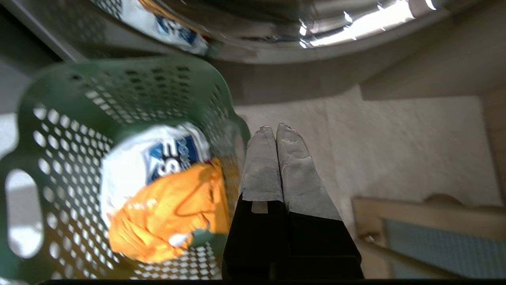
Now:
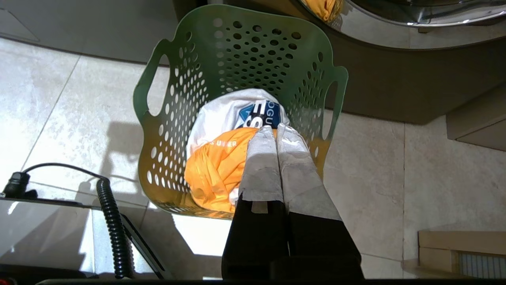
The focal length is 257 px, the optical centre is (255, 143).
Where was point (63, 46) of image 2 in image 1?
out of view
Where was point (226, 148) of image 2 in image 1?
[147, 208]
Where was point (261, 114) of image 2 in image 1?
[174, 155]
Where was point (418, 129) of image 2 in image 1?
[336, 100]
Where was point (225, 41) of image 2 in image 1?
[98, 89]
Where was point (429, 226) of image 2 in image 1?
[359, 189]
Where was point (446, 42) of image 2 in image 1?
[343, 51]
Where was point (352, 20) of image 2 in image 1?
[239, 54]
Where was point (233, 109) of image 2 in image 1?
[140, 154]
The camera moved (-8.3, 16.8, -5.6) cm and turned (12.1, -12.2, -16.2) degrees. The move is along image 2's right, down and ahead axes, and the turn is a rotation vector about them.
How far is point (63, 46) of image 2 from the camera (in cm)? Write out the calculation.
Match in image 1: out of view, so can't triangulate
Depth by eye: about 71.9 cm
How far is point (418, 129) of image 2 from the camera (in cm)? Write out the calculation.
Match in image 1: (336, 100)
Lens distortion: small
Without the rotation = (336, 100) rotated by (-12.1, 12.2, 16.2) degrees = (403, 187)
Parallax in y = 187 - 129 = 58 px
Pixels from centre = 187 - 143 = 44 px
Depth = (focal length * move down - pixels from centre * move ahead) / parallax = (257 * 16.8 - 44 * (-5.6)) / 58 = (4317.6 - (-246.4)) / 58 = 4564 / 58 = 78.7 cm
